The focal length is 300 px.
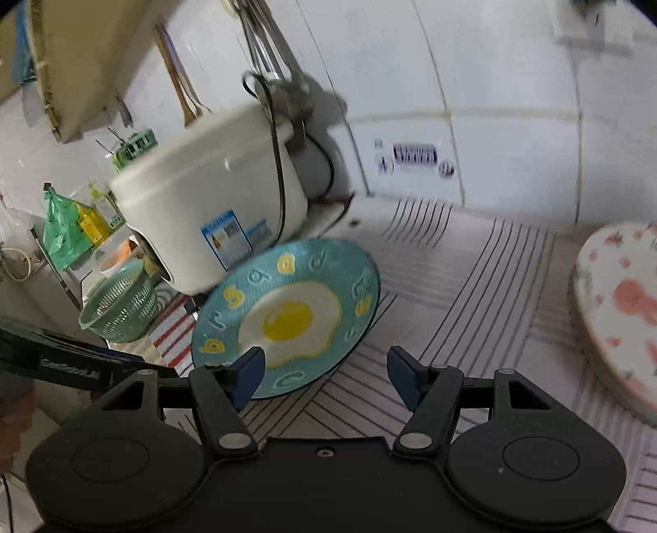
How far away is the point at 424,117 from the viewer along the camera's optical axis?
302 millimetres

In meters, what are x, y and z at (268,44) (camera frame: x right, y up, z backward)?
(-0.080, 0.341, -0.326)

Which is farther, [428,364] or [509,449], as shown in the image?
[428,364]

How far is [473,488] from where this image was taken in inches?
1.58

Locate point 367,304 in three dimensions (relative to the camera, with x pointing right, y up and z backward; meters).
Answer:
(0.036, -0.016, -0.257)

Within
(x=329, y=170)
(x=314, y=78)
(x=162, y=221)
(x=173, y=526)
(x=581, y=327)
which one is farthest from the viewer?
(x=329, y=170)

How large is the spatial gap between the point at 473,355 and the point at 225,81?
1.875 feet

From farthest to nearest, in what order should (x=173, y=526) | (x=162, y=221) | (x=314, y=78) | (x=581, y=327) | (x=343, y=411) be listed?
(x=314, y=78)
(x=162, y=221)
(x=343, y=411)
(x=581, y=327)
(x=173, y=526)

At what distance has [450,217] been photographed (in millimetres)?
336

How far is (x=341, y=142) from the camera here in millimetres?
409

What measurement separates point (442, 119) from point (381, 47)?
0.361 feet

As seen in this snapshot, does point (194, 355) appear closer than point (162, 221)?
Yes

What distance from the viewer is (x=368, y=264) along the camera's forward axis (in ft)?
0.910

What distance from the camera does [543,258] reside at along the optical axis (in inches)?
9.45

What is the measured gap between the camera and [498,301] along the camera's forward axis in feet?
0.753

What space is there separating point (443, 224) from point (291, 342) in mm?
218

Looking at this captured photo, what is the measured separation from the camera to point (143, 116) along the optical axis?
0.753 meters

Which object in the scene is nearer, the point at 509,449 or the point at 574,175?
the point at 509,449

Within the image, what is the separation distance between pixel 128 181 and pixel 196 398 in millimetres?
314

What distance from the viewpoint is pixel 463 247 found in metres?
0.294

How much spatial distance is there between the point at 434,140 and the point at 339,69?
5.97 inches

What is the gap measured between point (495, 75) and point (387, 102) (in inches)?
5.52

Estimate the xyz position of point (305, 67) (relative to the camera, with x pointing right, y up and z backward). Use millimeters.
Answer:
(-27, 302, -341)
